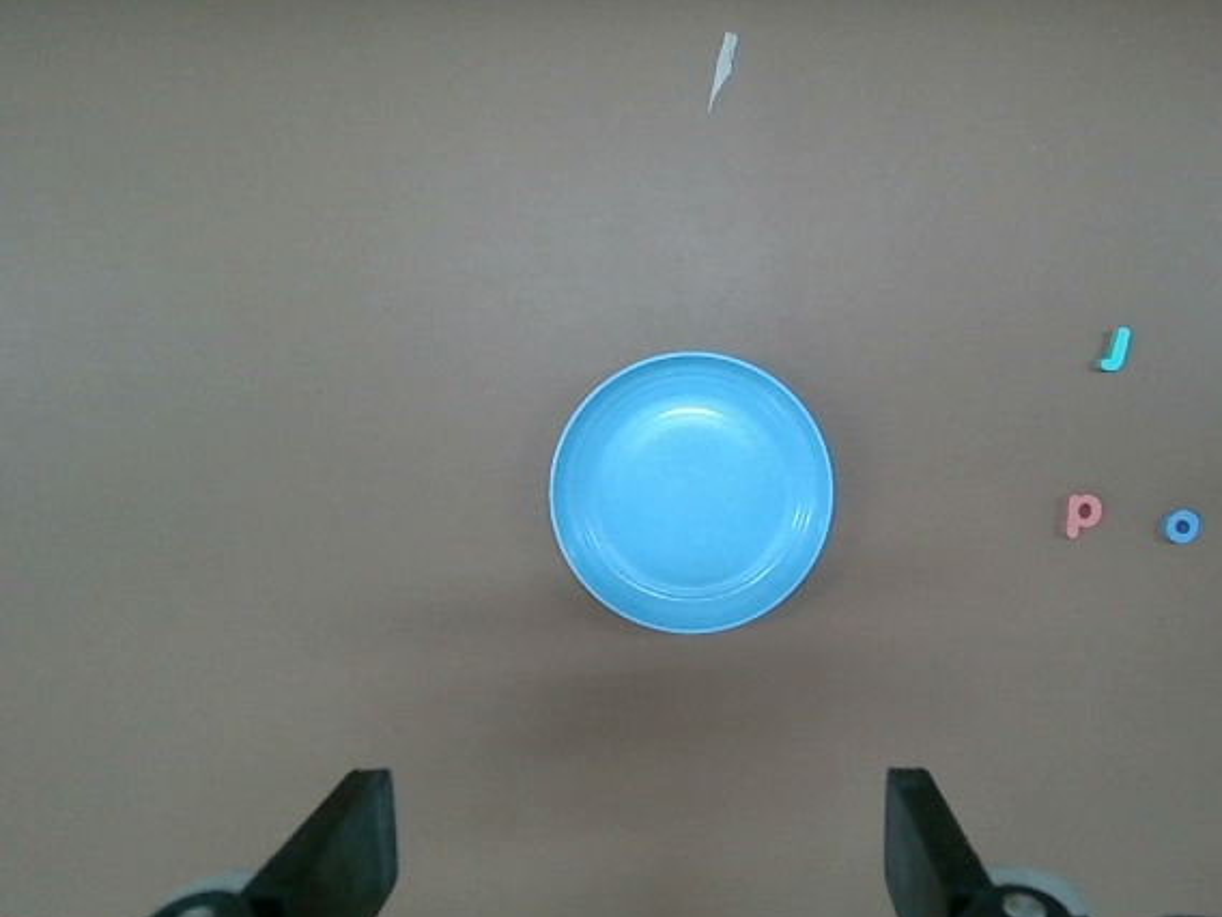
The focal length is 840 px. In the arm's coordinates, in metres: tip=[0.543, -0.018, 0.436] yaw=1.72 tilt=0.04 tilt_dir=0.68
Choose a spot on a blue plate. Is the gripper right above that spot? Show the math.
Blue plate: pixel (691, 474)
Spot straight below the gripper: (667, 482)
Offset right in the picture: about 0.017 m
Offset up in the picture: about 0.006 m
Picture right, in the arm's axes = (cos(yaw), sin(yaw)) = (cos(1.72), sin(1.72)) = (-0.149, 0.989)
Picture up, in the arm's axes = (-sin(yaw), cos(yaw)) = (-0.989, -0.149)
Move = offset right * picture right + offset up * picture up = 0.017 * (-0.149, 0.989) + 0.006 * (-0.989, -0.149) = (-0.008, 0.016) m
New position = tip + move = (0.543, -0.018) + (-0.008, 0.016) = (0.535, -0.002) m
Distance to move = sqrt((-0.008)^2 + 0.016^2) = 0.018 m
Lined up (within 0.02 m)? 0.018 < 0.02, so yes
